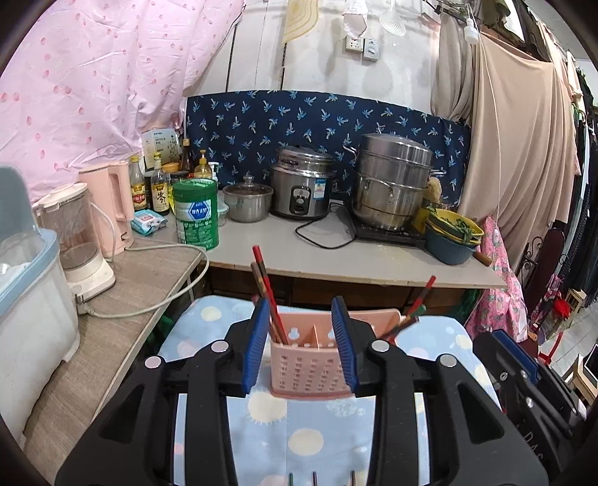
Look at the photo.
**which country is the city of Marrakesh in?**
Morocco

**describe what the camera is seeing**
A cluttered kitchen corner with pots, bottles and appliances on the counters, and a gripper in front of a pink basket on a polka-dot cloth.

**Tell me which of the side table at pixel (123, 292) and the rice cooker at pixel (301, 186) sits nearer to the lens. Answer in a sentence.**
It looks like the side table is nearer.

**What is the depth value of the blue dotted cloth at pixel (299, 429)? A rough figure will do. Tell me briefly.**
About 10 inches from the camera.

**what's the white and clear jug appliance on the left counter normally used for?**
Blending food or drinks

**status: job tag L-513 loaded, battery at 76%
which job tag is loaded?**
The loaded job tag is L-513.

